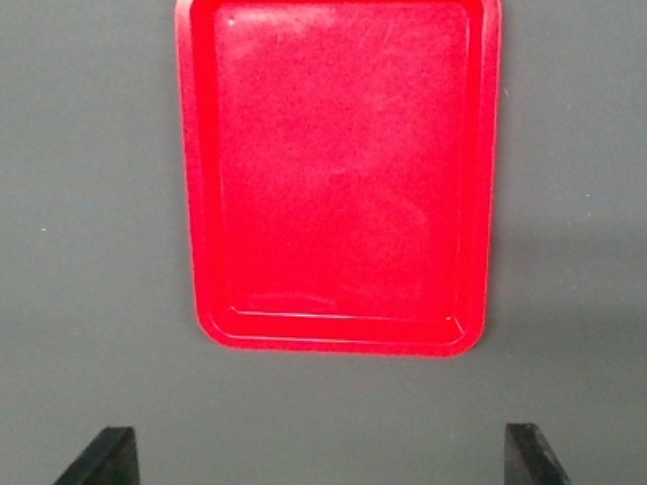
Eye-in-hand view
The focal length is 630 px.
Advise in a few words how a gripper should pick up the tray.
Pinch it by its raised rim.
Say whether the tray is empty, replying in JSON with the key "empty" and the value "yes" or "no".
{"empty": "yes"}
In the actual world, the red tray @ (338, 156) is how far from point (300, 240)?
8.7 cm
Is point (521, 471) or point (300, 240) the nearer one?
Point (521, 471)
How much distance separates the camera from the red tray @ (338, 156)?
56.0 cm
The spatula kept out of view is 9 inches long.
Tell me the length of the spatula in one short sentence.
The spatula is 9 inches long.
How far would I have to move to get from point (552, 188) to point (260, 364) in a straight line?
32.4 cm
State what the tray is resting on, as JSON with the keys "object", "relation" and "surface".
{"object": "tray", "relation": "on", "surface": "plain grey surface"}
